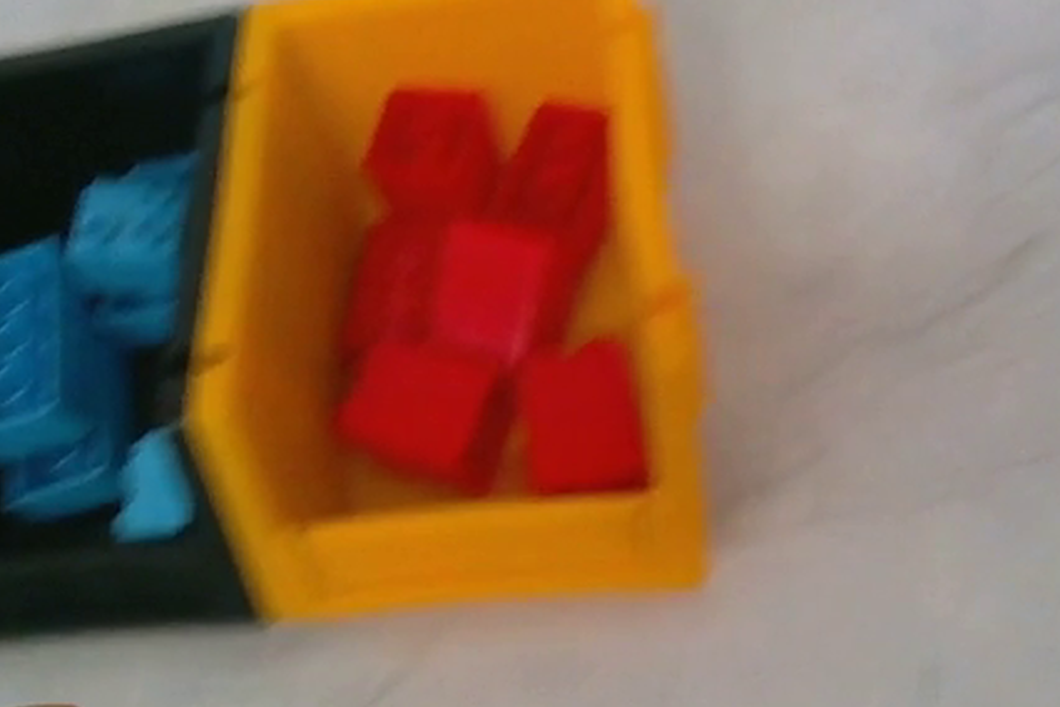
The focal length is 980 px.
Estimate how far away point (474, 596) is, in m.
0.259
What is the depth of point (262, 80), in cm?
28.6
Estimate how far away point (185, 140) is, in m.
0.339
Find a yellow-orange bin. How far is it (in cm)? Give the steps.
Location: (337, 533)
Edges: (203, 302), (679, 262)
Span in the image = √((679 − 203)² + (302 − 262)²) = 478 px
Physical span ≈ 12.4 cm
Depth = focal length × physical span ÷ span in the image = 980 × 12.4 ÷ 478 = 25.4 cm
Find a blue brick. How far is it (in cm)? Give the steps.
Location: (33, 357)
Edges: (28, 455), (36, 241)
Span in the image = √((36 − 28)² + (455 − 241)²) = 214 px
Physical span ≈ 7.0 cm
Depth = focal length × physical span ÷ span in the image = 980 × 7.0 ÷ 214 = 32.1 cm
